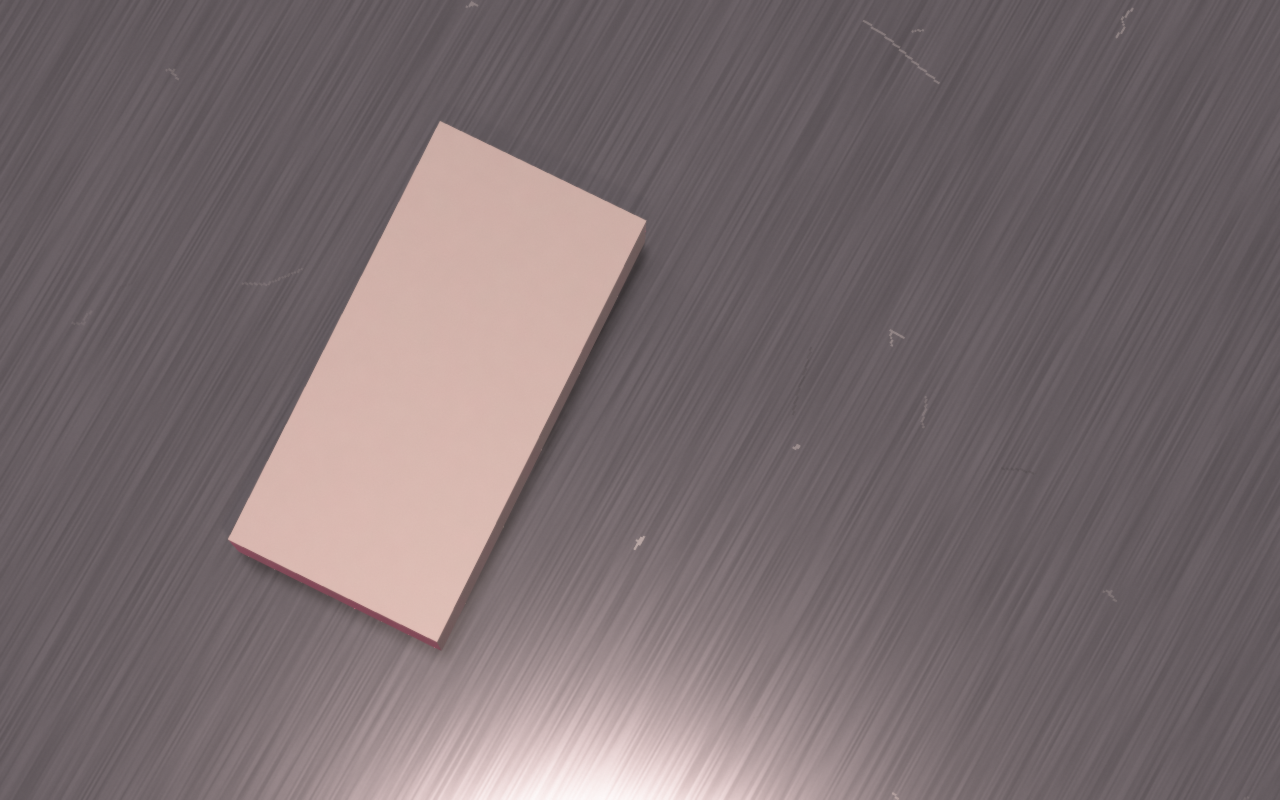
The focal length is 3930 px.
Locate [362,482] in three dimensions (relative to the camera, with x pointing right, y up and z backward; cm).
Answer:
(-6.0, -1.8, -84.7)

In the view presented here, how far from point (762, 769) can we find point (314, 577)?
0.11 metres

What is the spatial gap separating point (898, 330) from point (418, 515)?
11.8 centimetres

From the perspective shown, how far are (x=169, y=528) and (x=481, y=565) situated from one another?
0.07 meters

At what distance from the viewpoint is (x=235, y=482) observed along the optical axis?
34.34 inches

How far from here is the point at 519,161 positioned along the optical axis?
2.812 feet

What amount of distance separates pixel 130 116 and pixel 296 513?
0.10 metres

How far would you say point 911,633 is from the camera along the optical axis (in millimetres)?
869

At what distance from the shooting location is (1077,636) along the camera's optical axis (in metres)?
0.87

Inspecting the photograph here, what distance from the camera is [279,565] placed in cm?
84.7

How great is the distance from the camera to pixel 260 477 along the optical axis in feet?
2.78

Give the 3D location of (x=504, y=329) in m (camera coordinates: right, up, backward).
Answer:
(-0.029, 0.015, -0.852)

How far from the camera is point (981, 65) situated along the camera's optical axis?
88.7 centimetres

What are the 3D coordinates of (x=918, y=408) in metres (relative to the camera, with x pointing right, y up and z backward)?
(0.062, -0.002, -0.876)

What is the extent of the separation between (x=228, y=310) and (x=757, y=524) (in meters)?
0.13

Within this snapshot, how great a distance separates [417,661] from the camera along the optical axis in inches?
34.14

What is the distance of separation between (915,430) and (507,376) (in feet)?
0.31

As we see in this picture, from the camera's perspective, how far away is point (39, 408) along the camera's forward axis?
87.4 cm
